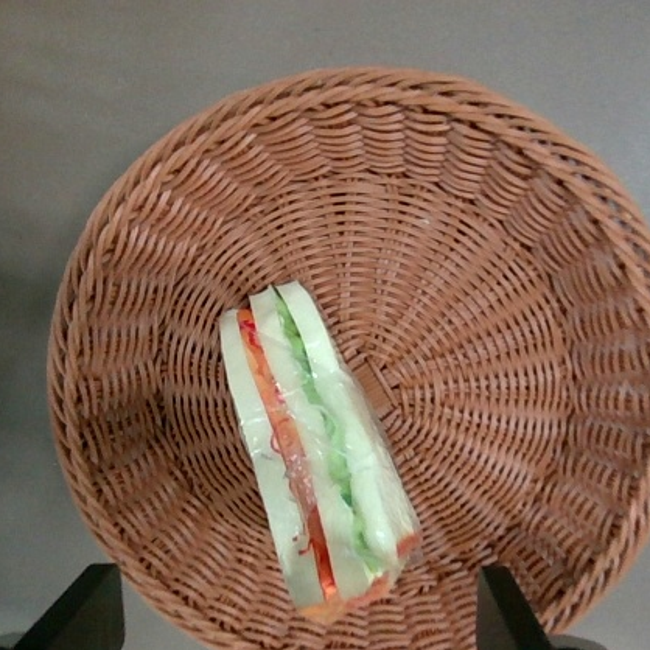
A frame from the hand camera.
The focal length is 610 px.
How far are the tips of the gripper jaws from the basket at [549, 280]? (in centimetres)
Answer: 20.0 centimetres
Check the distance from my fingertips to the sandwich. (in centimetres)
Answer: 7.8 centimetres
